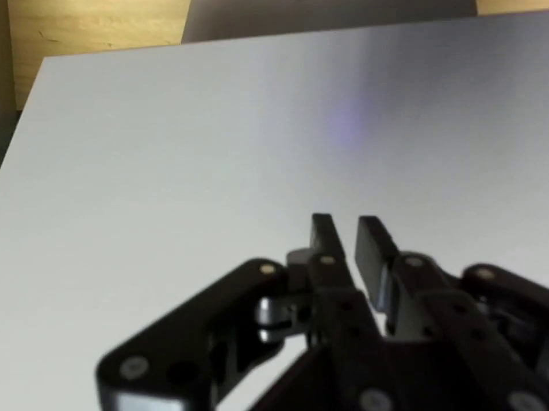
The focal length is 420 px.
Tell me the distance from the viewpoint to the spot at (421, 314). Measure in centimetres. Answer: 10.4 cm
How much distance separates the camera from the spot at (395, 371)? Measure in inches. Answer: 3.4 in
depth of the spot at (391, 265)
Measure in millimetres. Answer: 131 mm
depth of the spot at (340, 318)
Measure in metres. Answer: 0.093 m
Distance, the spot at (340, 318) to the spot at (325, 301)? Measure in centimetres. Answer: 0.8 cm
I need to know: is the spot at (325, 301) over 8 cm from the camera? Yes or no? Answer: yes
